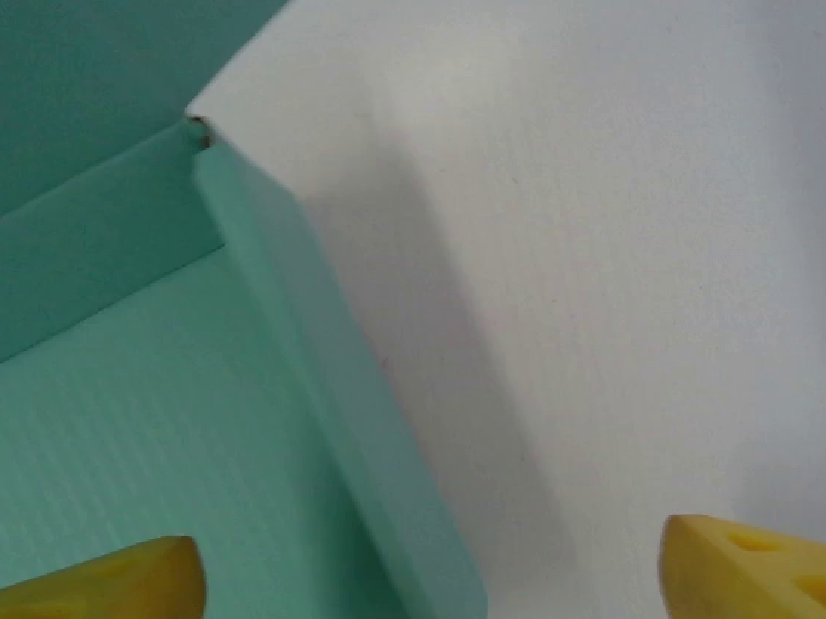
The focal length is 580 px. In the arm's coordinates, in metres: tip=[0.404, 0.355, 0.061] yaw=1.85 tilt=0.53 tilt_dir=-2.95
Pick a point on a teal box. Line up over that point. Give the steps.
Teal box: pixel (156, 365)
Spot straight below the gripper: (411, 498)
Gap right in the image ≈ -0.060 m
Gap up in the image ≈ 0.032 m
Image right, in the arm's axes = (cos(yaw), sin(yaw)) = (cos(1.85), sin(1.85)) = (-0.276, 0.961)
Image up, in the arm's axes = (-sin(yaw), cos(yaw)) = (-0.961, -0.276)
Move = gap right * image right + gap up * image up = -0.060 * (-0.276, 0.961) + 0.032 * (-0.961, -0.276) = (-0.014, -0.066) m
Target = tip + move = (0.404, 0.355) + (-0.014, -0.066) = (0.390, 0.289) m
Distance to move = sqrt((-0.014)^2 + (-0.066)^2) = 0.067 m
Already lined up (within 0.02 m)? 0.067 >= 0.02, so no
